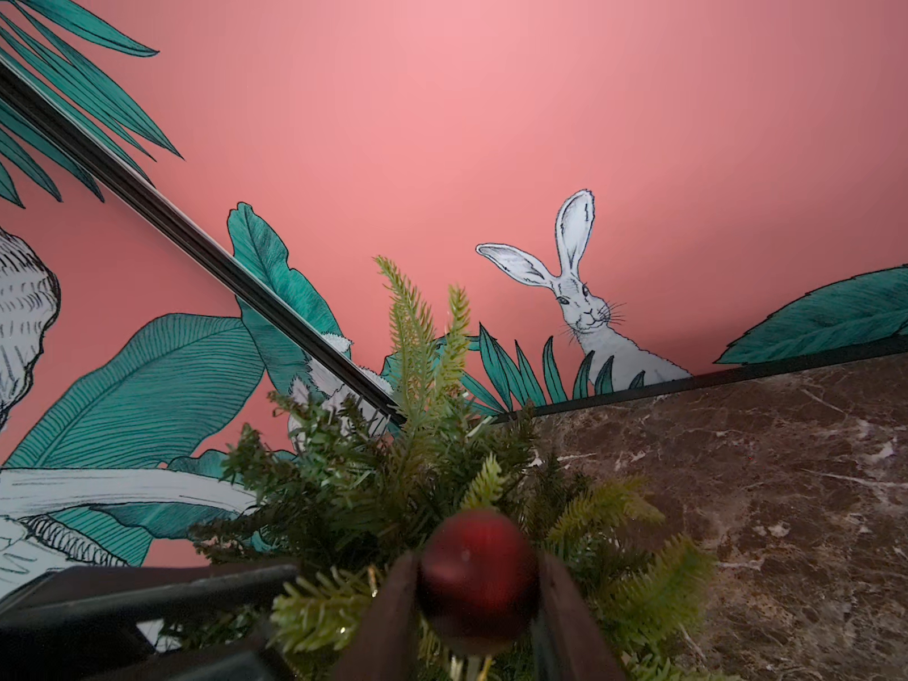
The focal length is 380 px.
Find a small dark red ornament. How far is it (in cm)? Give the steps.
Pixel: (478, 589)
Opposite edges: (418, 578), (538, 586)
Size in pixels = √((538 − 418)² + (586 − 578)²) = 120 px
True size ≈ 2.5 cm
Distance from the camera = focal length × true size / size in pixels = 380 × 2.5 / 120 = 7.9 cm
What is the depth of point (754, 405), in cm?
42.9
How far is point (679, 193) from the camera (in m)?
0.372
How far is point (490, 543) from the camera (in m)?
0.079
